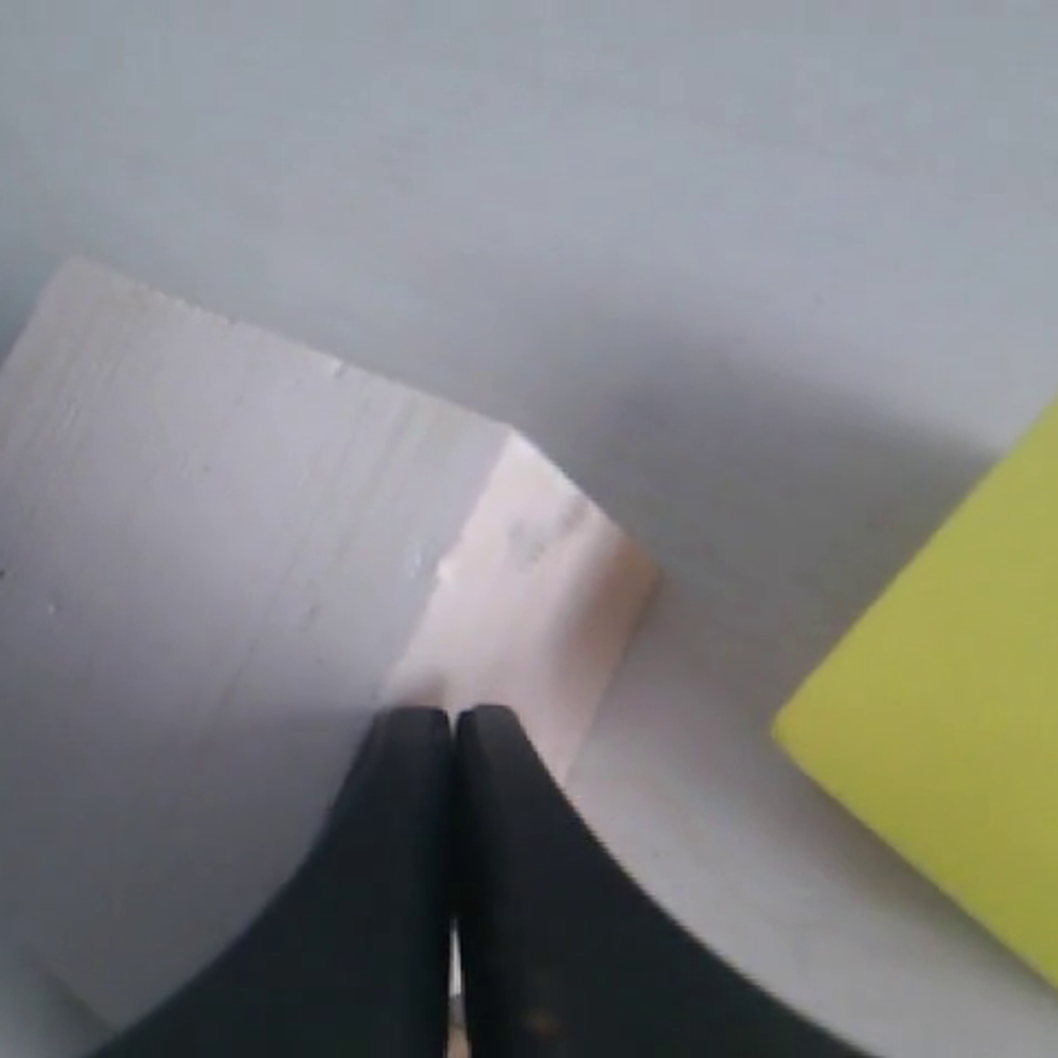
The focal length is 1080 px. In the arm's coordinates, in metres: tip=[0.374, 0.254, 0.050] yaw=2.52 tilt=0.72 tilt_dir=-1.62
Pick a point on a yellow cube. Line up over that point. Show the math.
Yellow cube: at (1006, 684)
Where the gripper would land: (622, 775)
Gap right in the picture ~ 0.055 m
Gap up in the picture ~ 0.012 m
Picture right, in the arm's axes = (cos(yaw), sin(yaw)) = (cos(2.52), sin(2.52)) = (-0.813, 0.582)
Picture up, in the arm's axes = (-sin(yaw), cos(yaw)) = (-0.582, -0.813)
Move = gap right * picture right + gap up * picture up = 0.055 * (-0.813, 0.582) + 0.012 * (-0.582, -0.813) = (-0.052, 0.022) m
Goal = tip + move = (0.374, 0.254) + (-0.052, 0.022) = (0.322, 0.276) m
Distance to move = sqrt((-0.052)**2 + 0.022**2) = 0.056 m
Lined up before the move (within 0.02 m)? 0.056 >= 0.02, so no
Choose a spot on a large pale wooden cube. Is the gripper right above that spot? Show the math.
Large pale wooden cube: at (192, 662)
Where the gripper would land: (622, 775)
Gap right in the picture ~ -0.031 m
Gap up in the picture ~ 0.014 m
Picture right, in the arm's axes = (cos(yaw), sin(yaw)) = (cos(2.52), sin(2.52)) = (-0.813, 0.582)
Picture up, in the arm's axes = (-sin(yaw), cos(yaw)) = (-0.582, -0.813)
Move = gap right * picture right + gap up * picture up = -0.031 * (-0.813, 0.582) + 0.014 * (-0.582, -0.813) = (0.017, -0.029) m
Goal = tip + move = (0.374, 0.254) + (0.017, -0.029) = (0.391, 0.225) m
Distance to move = sqrt(0.017**2 + (-0.029)**2) = 0.034 m
Lined up (within 0.02 m)? 0.034 >= 0.02, so no
